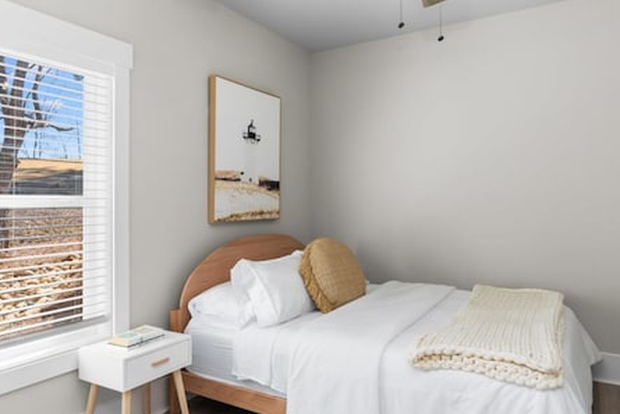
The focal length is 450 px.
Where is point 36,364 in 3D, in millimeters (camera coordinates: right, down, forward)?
(-1240, 713, 2181)

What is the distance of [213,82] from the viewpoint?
3.10 m

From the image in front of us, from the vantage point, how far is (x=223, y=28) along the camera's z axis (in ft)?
10.6

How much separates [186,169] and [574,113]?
2723 millimetres

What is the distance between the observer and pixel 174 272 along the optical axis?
291 centimetres

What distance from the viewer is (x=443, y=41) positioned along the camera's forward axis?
355 centimetres

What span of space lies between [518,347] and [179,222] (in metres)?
2.06

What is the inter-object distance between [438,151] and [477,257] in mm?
901

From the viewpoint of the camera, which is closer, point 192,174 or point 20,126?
point 20,126

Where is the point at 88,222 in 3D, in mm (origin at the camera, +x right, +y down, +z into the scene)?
(-1156, 75, 2452)

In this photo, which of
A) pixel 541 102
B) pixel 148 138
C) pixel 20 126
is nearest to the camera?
pixel 20 126

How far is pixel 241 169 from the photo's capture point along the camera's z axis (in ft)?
11.2

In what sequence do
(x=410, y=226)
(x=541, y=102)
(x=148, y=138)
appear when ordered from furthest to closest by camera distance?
(x=410, y=226), (x=541, y=102), (x=148, y=138)

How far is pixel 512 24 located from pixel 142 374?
132 inches

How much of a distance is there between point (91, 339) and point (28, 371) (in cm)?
34

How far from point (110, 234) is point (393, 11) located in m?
2.46

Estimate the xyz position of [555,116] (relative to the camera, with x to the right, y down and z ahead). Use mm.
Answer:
(1786, -660, 3167)

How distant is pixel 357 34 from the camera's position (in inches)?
148

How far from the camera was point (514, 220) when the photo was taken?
3.35 m

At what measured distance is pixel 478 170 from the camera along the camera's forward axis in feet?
11.4

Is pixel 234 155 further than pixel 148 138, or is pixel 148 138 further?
pixel 234 155

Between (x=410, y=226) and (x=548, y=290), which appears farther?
(x=410, y=226)

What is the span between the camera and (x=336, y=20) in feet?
11.4
